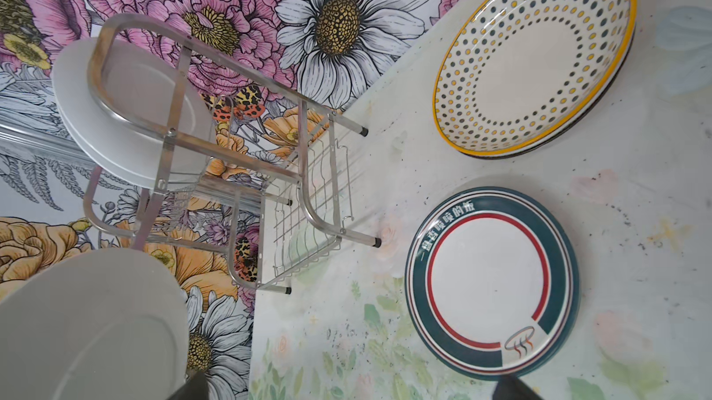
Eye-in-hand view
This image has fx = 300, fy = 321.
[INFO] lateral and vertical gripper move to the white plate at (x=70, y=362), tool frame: left by 0.16 m, down by 0.05 m
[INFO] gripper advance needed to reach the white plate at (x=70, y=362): 0.05 m
